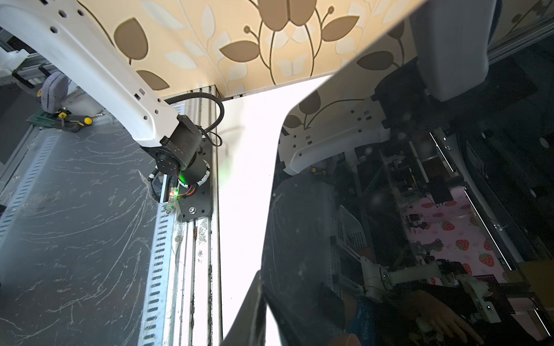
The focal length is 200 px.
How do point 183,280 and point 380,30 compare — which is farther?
point 380,30

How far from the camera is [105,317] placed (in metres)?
0.35

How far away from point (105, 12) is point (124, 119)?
1.191 feet

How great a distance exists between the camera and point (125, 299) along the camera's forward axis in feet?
1.16

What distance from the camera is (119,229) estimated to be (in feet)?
1.38

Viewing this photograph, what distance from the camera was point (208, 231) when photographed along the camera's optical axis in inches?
15.55

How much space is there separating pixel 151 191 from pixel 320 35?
598mm

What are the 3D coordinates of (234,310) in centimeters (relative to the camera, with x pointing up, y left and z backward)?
(-20.9, 6.8, -32.4)

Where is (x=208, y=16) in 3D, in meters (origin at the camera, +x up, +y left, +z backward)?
(0.364, 0.168, -0.481)

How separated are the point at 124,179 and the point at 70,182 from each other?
14.6 centimetres

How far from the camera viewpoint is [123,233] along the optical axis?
41.5 cm

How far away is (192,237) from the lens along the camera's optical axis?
15.41 inches

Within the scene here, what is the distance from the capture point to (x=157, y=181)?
451mm

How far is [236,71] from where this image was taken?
0.60 m

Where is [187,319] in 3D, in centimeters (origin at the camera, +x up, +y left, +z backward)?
(-22.3, 14.4, -32.8)

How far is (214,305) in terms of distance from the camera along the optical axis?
33.3cm

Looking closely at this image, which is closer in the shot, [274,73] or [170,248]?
[170,248]

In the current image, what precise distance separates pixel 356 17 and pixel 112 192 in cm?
76.5

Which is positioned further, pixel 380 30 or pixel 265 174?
pixel 380 30

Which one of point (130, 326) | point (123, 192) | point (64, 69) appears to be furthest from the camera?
point (123, 192)

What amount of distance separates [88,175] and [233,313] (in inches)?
19.19

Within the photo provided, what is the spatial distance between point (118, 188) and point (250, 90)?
17.86 inches

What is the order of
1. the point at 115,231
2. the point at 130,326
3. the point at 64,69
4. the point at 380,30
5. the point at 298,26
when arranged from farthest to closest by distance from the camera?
the point at 380,30 → the point at 298,26 → the point at 115,231 → the point at 130,326 → the point at 64,69
